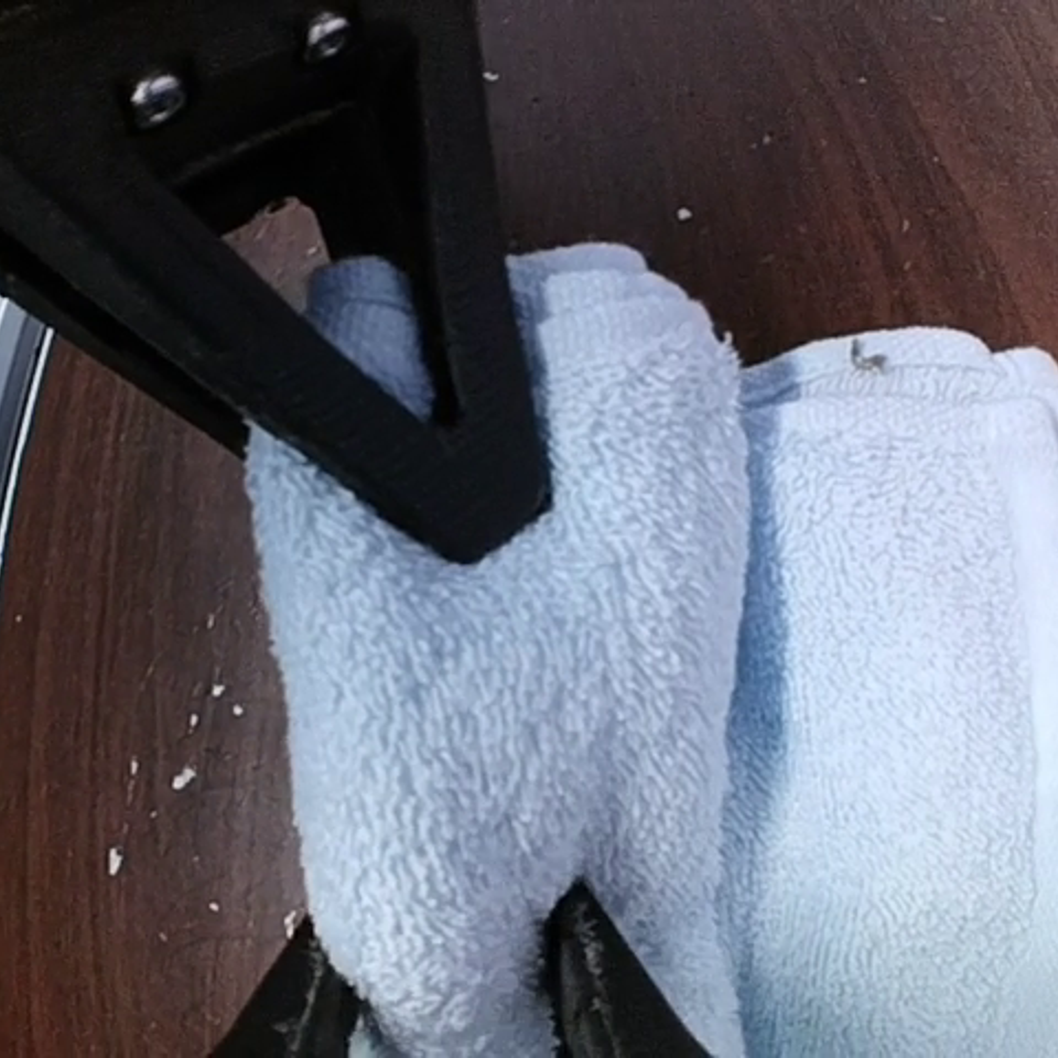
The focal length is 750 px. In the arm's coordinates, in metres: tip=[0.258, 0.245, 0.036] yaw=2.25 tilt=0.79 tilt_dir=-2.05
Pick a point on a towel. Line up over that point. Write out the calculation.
Towel: pixel (508, 717)
Going straight down, the gripper lands at: (454, 924)
Error right in the picture: about 0.016 m
Error up in the picture: about 0.028 m
Picture right, in the arm's axes = (cos(yaw), sin(yaw)) = (cos(2.25), sin(2.25)) = (-0.628, 0.778)
Picture up, in the arm's axes = (-sin(yaw), cos(yaw)) = (-0.778, -0.628)
Move = error right * picture right + error up * picture up = 0.016 * (-0.628, 0.778) + 0.028 * (-0.778, -0.628) = (-0.032, -0.005) m
Goal = tip + move = (0.258, 0.245) + (-0.032, -0.005) = (0.226, 0.240) m
Length of the move = sqrt((-0.032)^2 + (-0.005)^2) = 0.032 m
Lined up already (within 0.02 m)? 0.032 >= 0.02, so no
